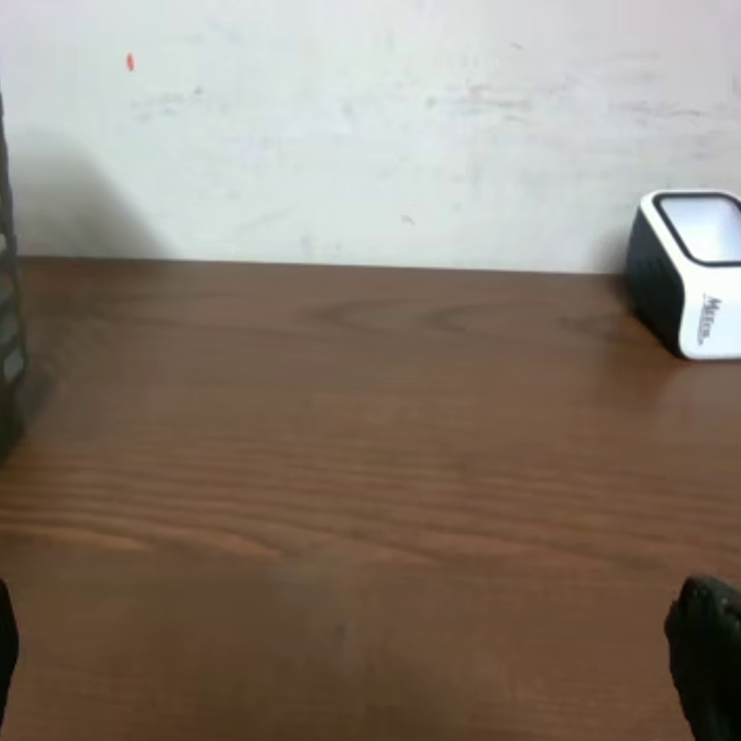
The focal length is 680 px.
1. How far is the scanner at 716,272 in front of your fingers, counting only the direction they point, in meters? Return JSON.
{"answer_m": 0.366}
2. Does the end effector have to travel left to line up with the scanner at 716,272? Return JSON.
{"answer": false}
